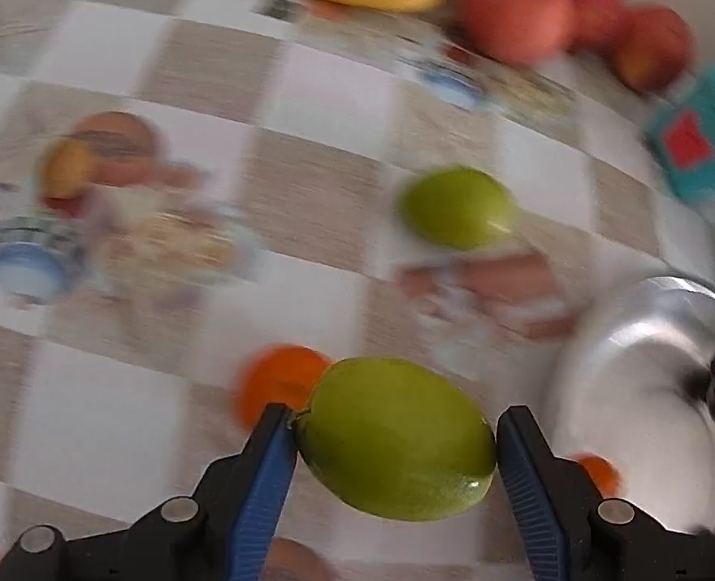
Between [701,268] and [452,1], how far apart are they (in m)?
0.266

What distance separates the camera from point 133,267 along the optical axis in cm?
19.3

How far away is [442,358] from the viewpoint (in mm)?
219

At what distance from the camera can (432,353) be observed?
0.218 meters

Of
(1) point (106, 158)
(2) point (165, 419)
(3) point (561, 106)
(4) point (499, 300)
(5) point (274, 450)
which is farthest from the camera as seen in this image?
(3) point (561, 106)

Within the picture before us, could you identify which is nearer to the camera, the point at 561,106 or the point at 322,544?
the point at 322,544

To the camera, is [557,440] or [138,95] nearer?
[557,440]

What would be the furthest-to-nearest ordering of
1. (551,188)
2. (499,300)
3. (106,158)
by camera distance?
(551,188), (499,300), (106,158)

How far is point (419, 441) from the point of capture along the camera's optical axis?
104 mm

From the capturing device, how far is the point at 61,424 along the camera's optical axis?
0.165 metres

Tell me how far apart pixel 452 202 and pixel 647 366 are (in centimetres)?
15.6

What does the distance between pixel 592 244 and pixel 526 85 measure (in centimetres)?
11.6

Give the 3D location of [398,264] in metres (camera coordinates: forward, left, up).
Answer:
(0.228, -0.019, 0.012)

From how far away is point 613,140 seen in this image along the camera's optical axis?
309 millimetres

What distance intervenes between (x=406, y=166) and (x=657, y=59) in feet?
0.805

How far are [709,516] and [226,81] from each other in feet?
1.246

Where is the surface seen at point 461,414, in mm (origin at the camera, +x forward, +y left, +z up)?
(112, -24, -29)

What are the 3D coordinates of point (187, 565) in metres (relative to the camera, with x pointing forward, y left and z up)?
(0.067, 0.027, -0.043)

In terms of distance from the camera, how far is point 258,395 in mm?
162

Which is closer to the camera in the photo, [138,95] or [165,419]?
[165,419]

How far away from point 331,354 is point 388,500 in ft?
0.343

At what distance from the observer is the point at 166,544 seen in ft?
0.220

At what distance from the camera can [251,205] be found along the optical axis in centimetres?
21.6
